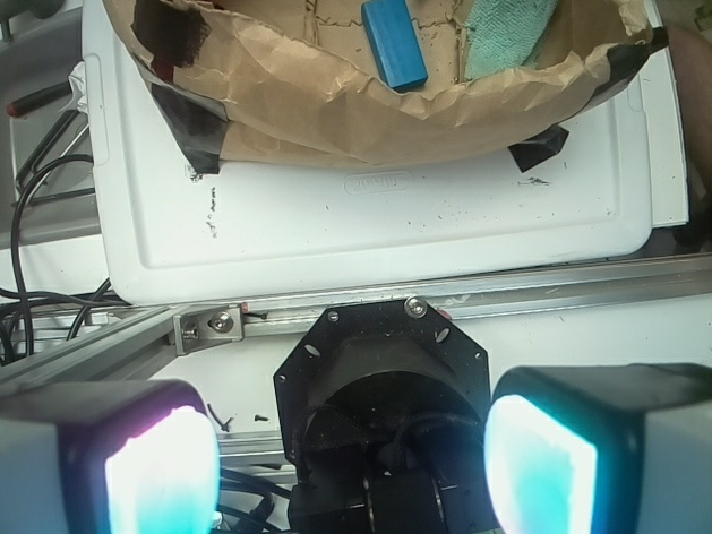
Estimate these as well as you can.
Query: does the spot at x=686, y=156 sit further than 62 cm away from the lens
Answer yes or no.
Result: no
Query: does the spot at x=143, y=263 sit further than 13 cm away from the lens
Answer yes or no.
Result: yes
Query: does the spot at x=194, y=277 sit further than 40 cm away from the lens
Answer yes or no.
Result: no
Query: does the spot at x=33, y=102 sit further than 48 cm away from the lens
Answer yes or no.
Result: no
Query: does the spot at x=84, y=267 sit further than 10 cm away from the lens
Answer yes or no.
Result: yes
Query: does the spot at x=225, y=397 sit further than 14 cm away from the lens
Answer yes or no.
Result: yes
